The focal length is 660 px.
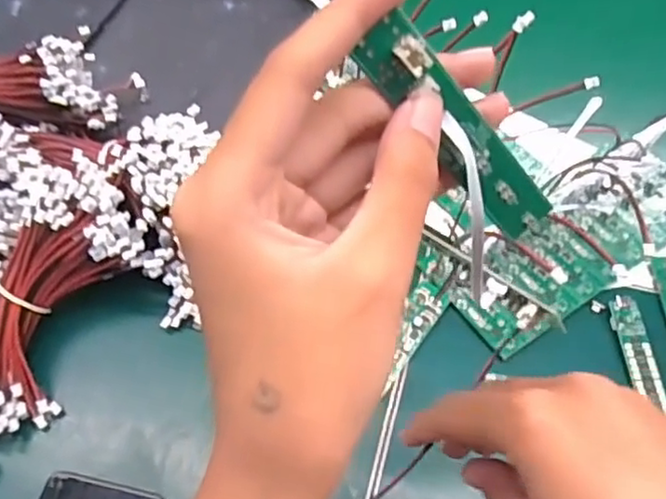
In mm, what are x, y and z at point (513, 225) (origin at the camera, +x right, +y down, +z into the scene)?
(58, -8, 212)

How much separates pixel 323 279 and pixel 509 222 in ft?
0.258

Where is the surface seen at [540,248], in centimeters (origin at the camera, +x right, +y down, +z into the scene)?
(13.7, -0.1, 43.9)

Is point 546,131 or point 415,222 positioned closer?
point 415,222

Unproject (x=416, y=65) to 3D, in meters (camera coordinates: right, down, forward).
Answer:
(0.022, -0.049, 0.174)

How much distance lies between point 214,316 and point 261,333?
0.014 meters

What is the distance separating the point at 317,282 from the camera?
0.161 meters

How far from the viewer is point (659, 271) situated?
42.8cm

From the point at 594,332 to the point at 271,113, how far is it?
0.322 meters

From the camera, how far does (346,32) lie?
16.4 cm

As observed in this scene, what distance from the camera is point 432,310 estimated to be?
415mm

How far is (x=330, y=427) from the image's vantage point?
160mm

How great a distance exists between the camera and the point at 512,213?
0.209m

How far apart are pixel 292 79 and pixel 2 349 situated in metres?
0.308

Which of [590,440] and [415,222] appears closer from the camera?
[415,222]

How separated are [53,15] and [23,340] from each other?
32.4 centimetres

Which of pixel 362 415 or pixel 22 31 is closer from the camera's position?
pixel 362 415

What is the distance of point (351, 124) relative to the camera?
0.596 feet

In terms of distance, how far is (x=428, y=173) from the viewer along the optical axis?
6.76 inches

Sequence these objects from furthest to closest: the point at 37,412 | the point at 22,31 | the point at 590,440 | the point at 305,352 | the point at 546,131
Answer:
the point at 22,31, the point at 546,131, the point at 37,412, the point at 590,440, the point at 305,352

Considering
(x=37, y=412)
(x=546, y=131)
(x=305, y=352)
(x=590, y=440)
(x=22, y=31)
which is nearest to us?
(x=305, y=352)

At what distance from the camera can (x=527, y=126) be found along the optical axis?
48.9 centimetres
